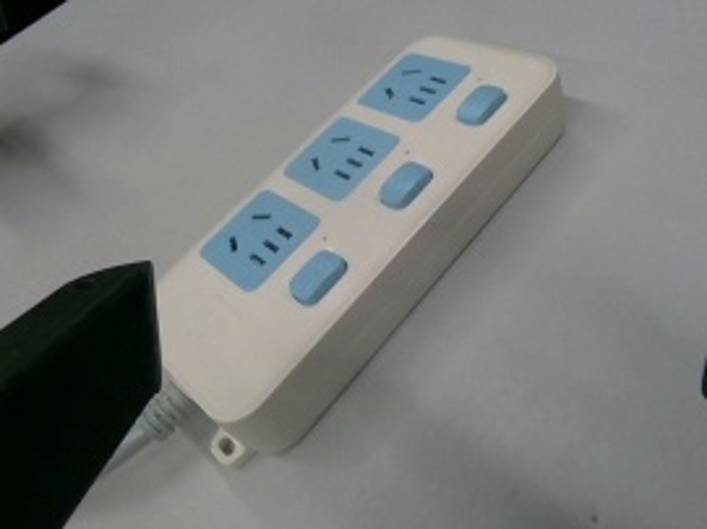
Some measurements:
How long is the strip, as best you can tell?
Best guess, 18.1 centimeters.
